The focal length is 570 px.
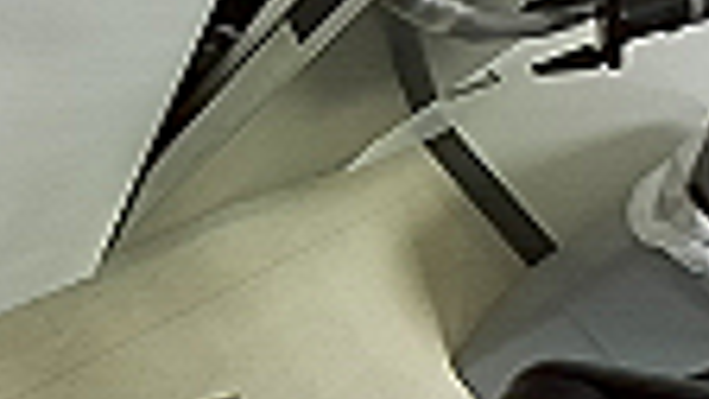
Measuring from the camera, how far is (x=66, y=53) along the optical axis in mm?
467

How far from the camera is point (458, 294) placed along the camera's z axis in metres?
1.476

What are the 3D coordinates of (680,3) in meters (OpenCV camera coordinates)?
(0.351, -0.213, 0.632)

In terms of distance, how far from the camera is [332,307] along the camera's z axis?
48.52 inches

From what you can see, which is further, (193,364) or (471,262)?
(471,262)

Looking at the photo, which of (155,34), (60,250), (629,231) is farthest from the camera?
(629,231)

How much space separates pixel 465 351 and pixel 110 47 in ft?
3.433

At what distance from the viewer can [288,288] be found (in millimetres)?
1196

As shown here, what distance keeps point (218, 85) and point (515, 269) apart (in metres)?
1.241

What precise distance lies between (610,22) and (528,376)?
449 millimetres

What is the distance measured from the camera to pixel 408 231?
4.956 ft

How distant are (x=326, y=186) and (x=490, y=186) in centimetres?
53.9

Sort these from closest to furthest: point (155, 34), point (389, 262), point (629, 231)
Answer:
point (155, 34) < point (629, 231) < point (389, 262)

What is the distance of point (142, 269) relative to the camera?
1.042 meters

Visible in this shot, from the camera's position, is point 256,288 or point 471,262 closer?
point 256,288

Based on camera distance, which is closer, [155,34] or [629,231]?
[155,34]

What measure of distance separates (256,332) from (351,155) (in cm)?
43.2

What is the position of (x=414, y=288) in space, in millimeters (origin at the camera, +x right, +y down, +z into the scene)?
(142, 212, 1400)

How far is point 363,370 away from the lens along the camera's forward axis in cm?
118.1

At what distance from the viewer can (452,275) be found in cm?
150.3

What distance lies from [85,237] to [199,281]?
340mm

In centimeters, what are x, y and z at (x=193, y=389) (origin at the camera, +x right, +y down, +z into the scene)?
(-27.3, 32.1, 96.8)

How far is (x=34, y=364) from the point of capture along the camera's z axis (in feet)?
2.832
